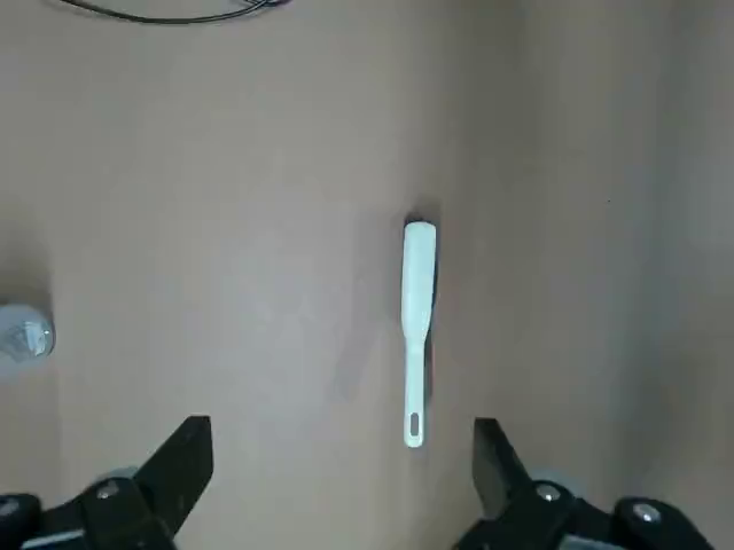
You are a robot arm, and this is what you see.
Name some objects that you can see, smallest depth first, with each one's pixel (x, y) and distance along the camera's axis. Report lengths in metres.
- white plastic brush: [420, 238]; 0.538 m
- clear plastic bottle: [26, 335]; 0.594 m

